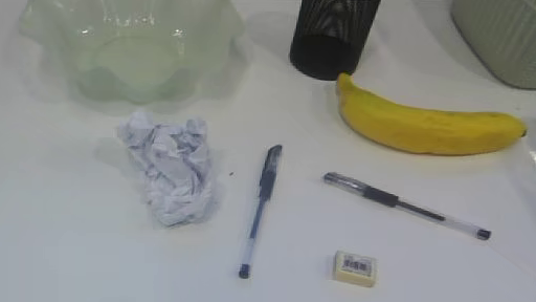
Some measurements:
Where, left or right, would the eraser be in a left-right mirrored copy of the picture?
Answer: Left
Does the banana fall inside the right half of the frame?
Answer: Yes
